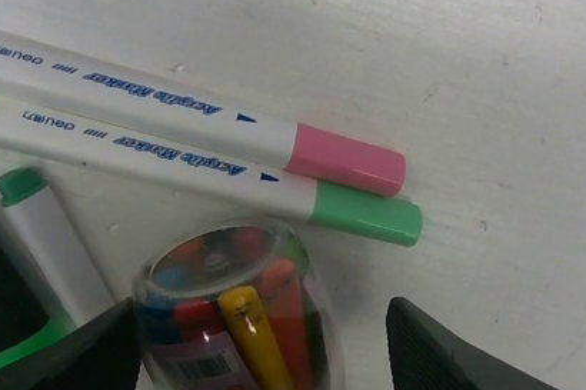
Q: Give the pixel coordinates of a green-capped pen. Answer "None" if you can't see it.
A: column 57, row 246
Q: Check whether the camera can see a green marker. (Y/N)
A: Y
Q: From the fingertips, how far forward (along the gripper axis) is the pink marker at pixel column 159, row 100? Answer "None" if you can't see it.
A: Estimated 3.8 centimeters.
